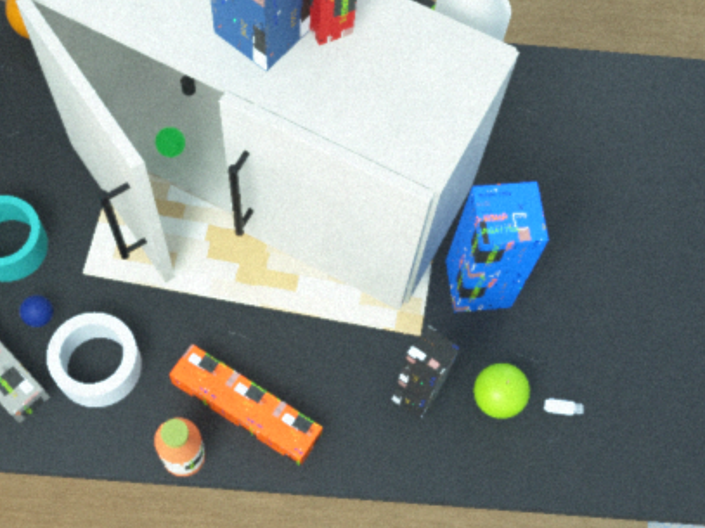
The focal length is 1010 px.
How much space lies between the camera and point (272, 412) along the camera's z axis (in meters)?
1.188

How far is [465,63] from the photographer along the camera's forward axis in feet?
3.557

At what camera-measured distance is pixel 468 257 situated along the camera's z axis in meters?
1.183

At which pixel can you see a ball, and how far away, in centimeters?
(170, 142), 131.8 centimeters

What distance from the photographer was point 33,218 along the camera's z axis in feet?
4.135

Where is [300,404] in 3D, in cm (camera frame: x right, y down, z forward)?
(-6.4, 17.2, 123.3)

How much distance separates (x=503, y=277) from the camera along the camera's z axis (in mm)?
1203

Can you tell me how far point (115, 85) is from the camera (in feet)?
4.511

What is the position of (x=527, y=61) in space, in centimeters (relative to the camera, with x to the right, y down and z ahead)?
(24.8, -28.7, 145.6)

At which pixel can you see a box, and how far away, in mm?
[496,246], 1116 mm

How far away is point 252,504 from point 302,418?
2.740ft

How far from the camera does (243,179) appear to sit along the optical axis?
1182mm

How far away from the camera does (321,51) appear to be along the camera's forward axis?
3.543 feet
